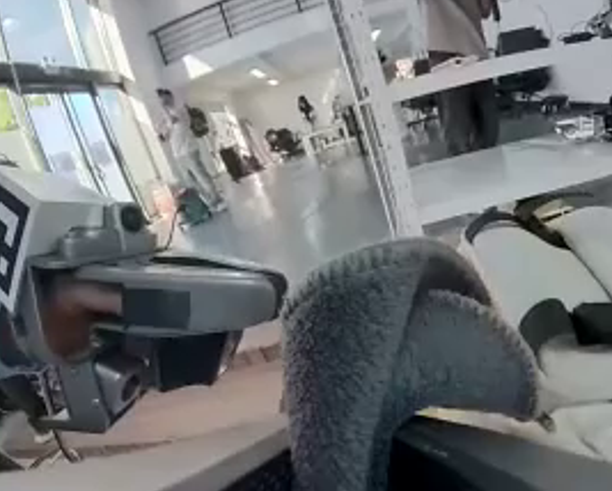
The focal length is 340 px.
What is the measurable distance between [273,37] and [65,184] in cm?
687.6

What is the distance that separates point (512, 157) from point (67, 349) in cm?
144.0

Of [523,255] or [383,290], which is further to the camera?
[523,255]

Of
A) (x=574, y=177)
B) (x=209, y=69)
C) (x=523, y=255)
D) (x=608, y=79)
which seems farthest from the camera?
(x=209, y=69)

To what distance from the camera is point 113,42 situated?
17.597ft

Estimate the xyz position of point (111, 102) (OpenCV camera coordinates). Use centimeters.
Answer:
(-327.5, -234.1, 524.2)

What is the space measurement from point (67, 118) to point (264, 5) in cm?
396.5

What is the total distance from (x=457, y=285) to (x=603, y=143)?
4.924ft

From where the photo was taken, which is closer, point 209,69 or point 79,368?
point 79,368

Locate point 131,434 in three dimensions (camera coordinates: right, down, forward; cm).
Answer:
(-79.4, 83.5, 138.7)

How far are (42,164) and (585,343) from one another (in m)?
5.039

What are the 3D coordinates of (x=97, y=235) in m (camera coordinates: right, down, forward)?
(-0.123, -0.006, 0.192)

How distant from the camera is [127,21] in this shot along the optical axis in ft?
18.177

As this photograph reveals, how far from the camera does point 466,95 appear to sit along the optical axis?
143.1 cm

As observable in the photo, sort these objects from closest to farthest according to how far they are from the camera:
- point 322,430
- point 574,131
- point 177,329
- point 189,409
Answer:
point 322,430, point 177,329, point 574,131, point 189,409

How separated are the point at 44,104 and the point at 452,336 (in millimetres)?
5469

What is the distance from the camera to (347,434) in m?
0.074

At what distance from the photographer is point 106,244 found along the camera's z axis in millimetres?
196

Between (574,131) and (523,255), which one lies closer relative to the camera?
(523,255)

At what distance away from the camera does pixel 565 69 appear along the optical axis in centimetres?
325.4

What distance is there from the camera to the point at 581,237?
0.275 metres

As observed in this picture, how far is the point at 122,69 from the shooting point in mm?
5551

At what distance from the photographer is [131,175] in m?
5.422
